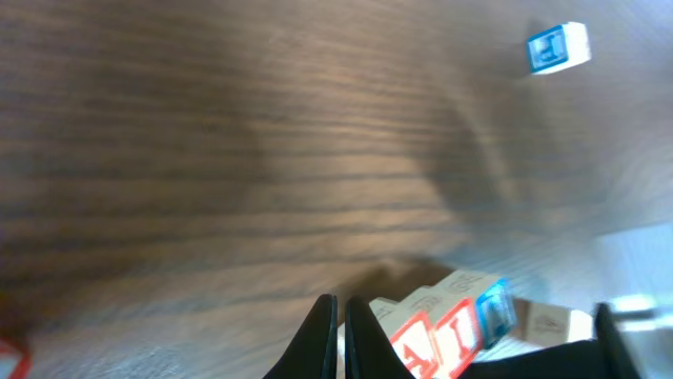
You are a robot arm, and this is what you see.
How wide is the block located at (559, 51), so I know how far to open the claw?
Approximately 33 millimeters.
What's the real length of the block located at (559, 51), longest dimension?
Approximately 47 millimeters.
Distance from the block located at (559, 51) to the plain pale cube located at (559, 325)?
Approximately 204 millimeters.
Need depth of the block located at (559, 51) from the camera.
Approximately 263 millimeters.
